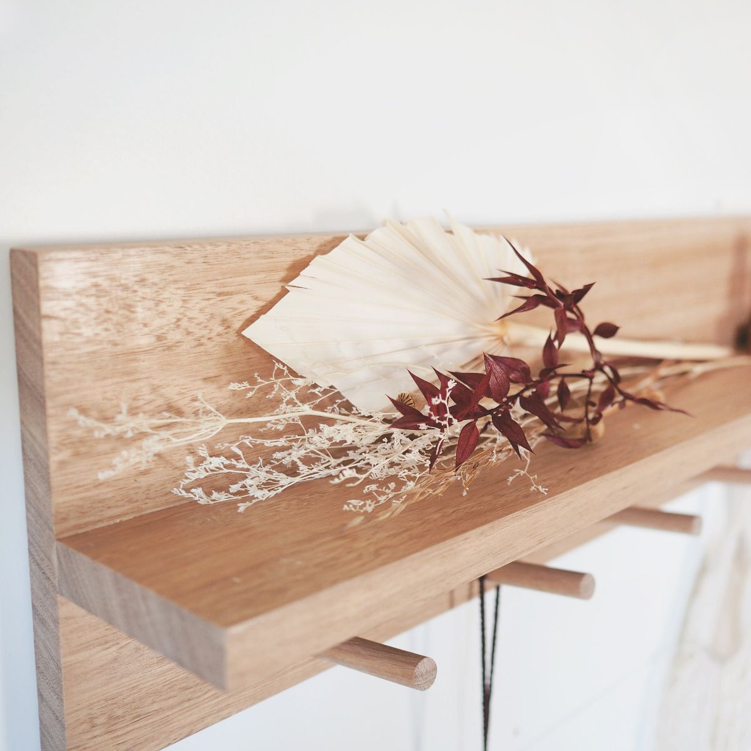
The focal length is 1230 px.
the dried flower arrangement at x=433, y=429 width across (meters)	0.122
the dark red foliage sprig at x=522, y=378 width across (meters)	0.084
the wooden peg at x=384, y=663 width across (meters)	0.013
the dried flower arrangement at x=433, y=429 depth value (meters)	0.539
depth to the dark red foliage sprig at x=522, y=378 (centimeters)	56.5
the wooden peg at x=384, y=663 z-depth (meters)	0.522
